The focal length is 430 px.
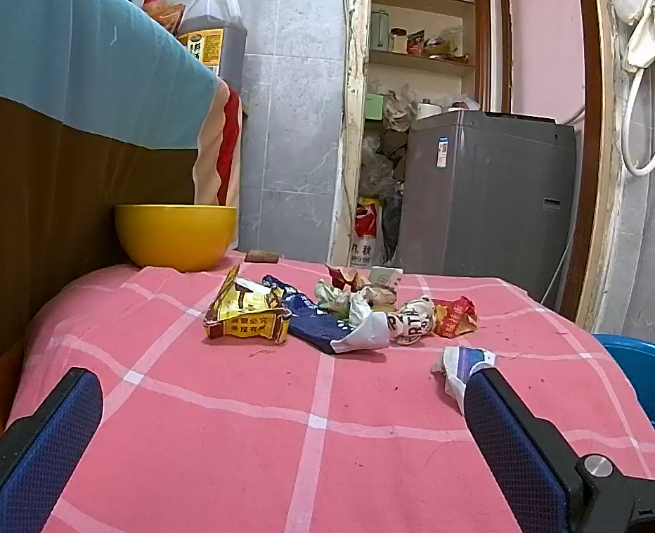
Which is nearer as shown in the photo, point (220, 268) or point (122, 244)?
point (122, 244)

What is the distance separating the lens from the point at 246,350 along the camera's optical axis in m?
0.271

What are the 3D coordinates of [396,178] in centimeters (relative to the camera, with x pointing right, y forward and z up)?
(29.8, 181.5, 37.2)

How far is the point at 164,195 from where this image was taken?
20.60 inches

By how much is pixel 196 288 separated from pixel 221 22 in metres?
0.558

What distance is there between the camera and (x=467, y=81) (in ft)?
6.869

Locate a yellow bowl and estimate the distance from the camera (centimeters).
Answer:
(176, 235), 39.3 centimeters

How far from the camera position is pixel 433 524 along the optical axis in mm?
151

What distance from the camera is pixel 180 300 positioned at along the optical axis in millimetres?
322

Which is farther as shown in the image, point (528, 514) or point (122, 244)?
point (122, 244)

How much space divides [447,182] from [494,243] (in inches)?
9.84

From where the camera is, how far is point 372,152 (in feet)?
6.086

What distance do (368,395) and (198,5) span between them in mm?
771

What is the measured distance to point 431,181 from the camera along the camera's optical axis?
4.704 feet

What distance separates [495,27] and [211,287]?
2214 millimetres

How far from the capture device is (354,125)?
886mm

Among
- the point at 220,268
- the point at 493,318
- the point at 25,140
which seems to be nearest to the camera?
the point at 25,140

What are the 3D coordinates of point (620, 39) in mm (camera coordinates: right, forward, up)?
(810, 837, 582)

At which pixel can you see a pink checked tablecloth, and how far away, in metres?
(298, 464), 0.182 metres
